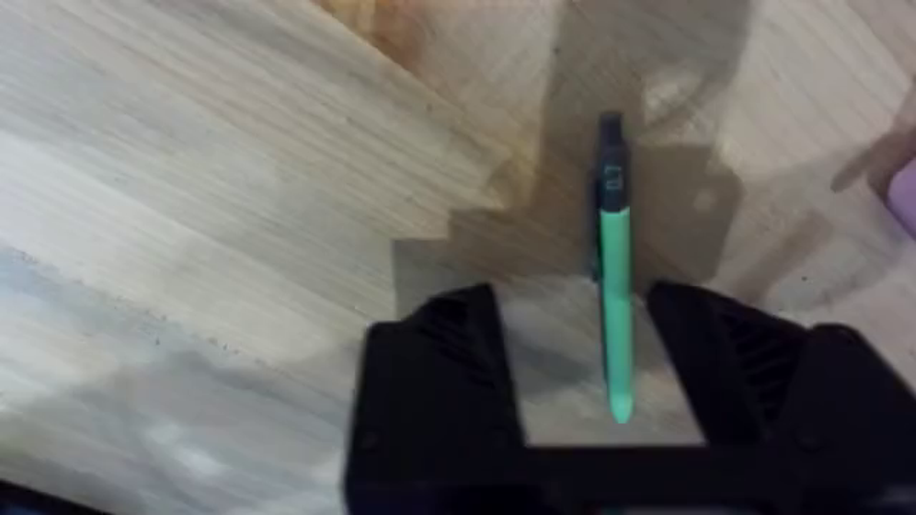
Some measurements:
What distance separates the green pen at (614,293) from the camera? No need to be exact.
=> 20 cm
